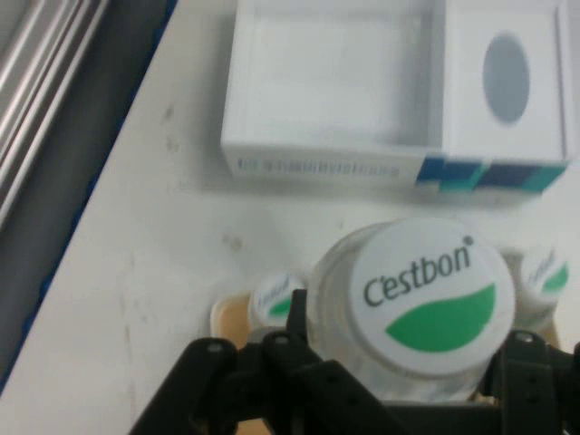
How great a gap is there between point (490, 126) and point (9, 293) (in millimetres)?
479

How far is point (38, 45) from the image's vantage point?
53.8 centimetres

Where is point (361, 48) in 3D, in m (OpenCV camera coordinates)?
(0.073, -0.174, 0.567)

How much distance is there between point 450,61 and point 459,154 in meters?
0.10

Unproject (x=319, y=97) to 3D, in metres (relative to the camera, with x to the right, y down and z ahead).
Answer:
(0.029, -0.121, 0.555)

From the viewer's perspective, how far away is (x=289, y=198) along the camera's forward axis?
537 millimetres

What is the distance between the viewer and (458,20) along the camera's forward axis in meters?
0.53

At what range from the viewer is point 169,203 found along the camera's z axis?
545 millimetres

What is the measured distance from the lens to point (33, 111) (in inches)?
20.81

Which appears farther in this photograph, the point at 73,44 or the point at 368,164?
the point at 73,44

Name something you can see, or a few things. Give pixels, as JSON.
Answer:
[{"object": "white cap", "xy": [426, 300]}]

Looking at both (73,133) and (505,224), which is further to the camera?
(73,133)

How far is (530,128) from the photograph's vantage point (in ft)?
1.60

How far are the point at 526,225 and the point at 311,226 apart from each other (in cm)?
20.0

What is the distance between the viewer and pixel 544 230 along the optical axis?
1.677ft

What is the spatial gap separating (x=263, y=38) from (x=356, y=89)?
0.11 m

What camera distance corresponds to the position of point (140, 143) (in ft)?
1.85
